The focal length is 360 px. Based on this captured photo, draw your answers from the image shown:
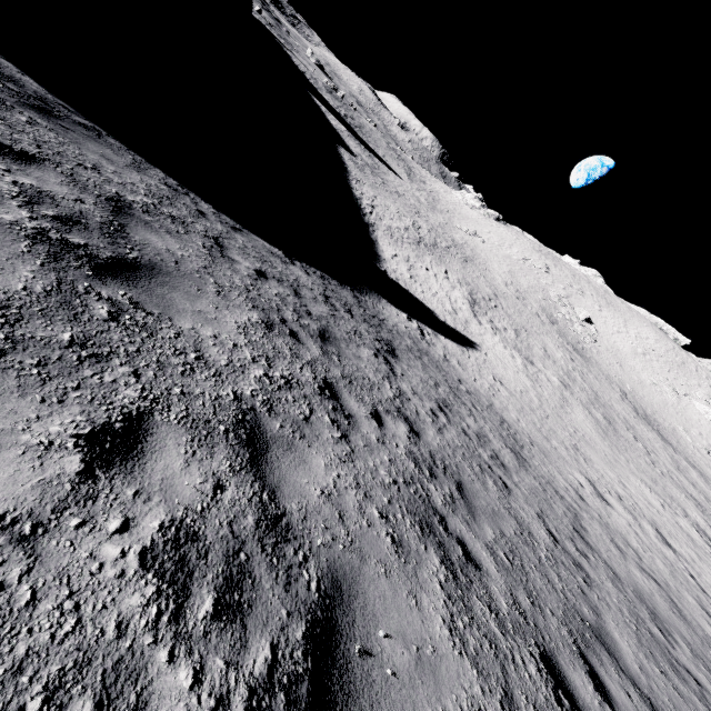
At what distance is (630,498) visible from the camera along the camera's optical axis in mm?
16250

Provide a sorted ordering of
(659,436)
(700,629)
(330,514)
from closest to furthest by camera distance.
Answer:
(330,514), (700,629), (659,436)

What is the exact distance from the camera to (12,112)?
491 cm

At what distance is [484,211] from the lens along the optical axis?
75938 mm

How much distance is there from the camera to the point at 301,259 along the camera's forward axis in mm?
12820

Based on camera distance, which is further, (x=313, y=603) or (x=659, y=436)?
(x=659, y=436)

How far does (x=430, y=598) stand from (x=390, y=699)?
1123 mm

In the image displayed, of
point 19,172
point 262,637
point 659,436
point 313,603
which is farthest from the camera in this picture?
point 659,436

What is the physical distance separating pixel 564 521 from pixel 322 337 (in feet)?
24.7

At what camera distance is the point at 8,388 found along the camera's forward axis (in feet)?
7.05

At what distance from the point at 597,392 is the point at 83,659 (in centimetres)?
3834

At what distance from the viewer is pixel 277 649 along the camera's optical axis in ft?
6.75

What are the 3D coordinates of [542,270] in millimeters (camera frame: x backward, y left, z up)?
(-58969, -31051, 14097)

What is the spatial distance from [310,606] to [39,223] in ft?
14.0

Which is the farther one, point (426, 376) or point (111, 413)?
point (426, 376)

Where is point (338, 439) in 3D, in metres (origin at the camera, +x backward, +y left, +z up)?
(-4.43, 0.21, -1.04)

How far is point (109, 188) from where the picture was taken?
537cm

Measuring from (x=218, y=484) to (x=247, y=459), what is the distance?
0.43 metres

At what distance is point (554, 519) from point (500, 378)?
13728 mm

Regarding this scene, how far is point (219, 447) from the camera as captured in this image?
2.97 m

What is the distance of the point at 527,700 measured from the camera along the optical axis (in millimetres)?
3137

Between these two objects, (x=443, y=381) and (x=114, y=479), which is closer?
(x=114, y=479)

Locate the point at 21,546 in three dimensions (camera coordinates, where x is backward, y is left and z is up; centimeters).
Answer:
(-165, 155, -88)
